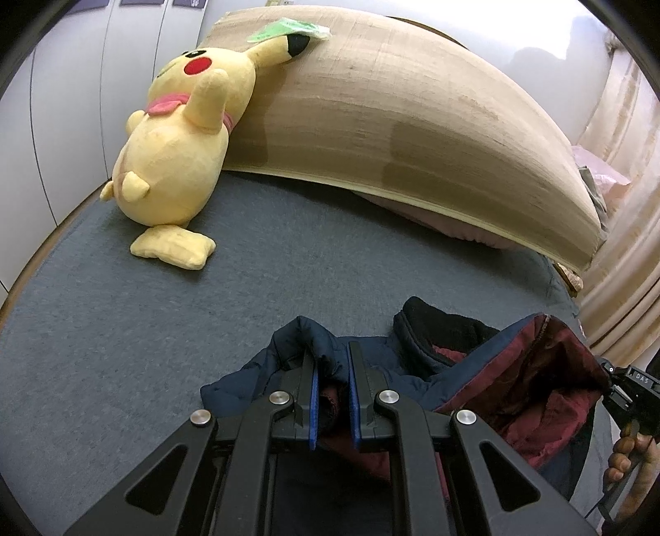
Q: How far apart are the yellow Pikachu plush seen at <181, 136> and the grey bed seen at <123, 330> in real space, point to point?
A: 22.2 centimetres.
Q: what depth is the yellow Pikachu plush seen at <181, 136> at
A: 21.1 centimetres.
Q: Is it more than 70 centimetres from the camera to the surface at <383, 285>? (Y/N)
A: N.
Q: What's the range from the camera to the grey bed seen at <123, 330>?
A: 20.1 centimetres.
Q: Depth ordering question: the surface at <140, 174> in front of the rolled tan mat seen at <412, 115> relative to the camera? (Y/N)
A: Y.
Q: Please identify which of the surface at <366, 219> and the surface at <345, 151> is nearest the camera.
A: The surface at <345, 151>.
Q: What's the z-distance of the surface at <401, 232> from the camera?
A: 48.1 centimetres.
